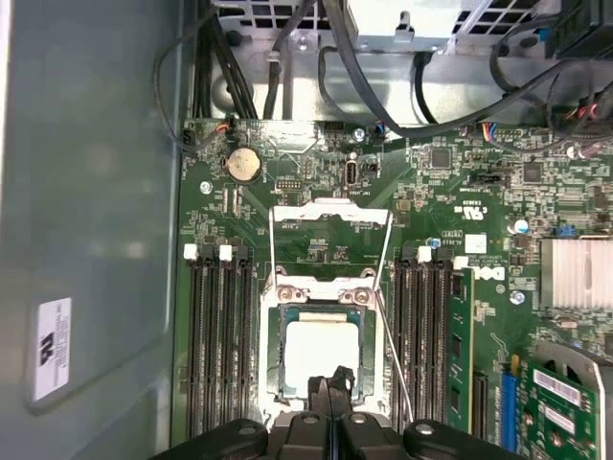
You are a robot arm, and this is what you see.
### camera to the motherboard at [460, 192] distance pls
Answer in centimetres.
23.7 cm

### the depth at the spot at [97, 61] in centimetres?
14.4 cm

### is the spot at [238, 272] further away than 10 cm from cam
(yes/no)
yes

